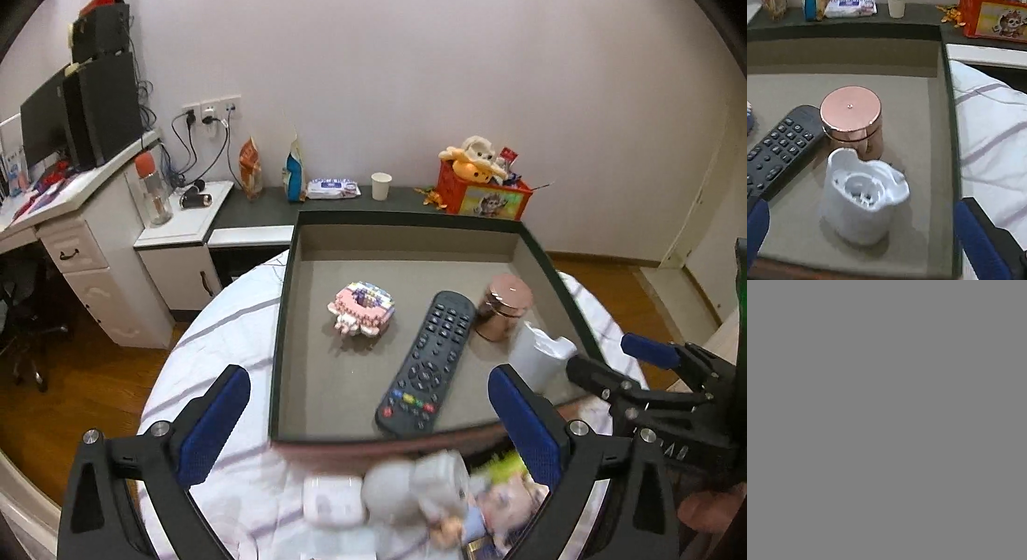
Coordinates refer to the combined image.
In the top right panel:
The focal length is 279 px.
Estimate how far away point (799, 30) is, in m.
0.288
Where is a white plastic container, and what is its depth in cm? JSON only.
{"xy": [863, 203], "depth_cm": 16.5}
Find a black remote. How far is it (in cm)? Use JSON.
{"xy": [766, 167], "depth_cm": 22.2}
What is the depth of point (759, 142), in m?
0.238
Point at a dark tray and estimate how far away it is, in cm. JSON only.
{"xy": [820, 31], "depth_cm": 28.6}
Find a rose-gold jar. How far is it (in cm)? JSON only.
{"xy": [852, 117], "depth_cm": 19.8}
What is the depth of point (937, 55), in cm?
28.0
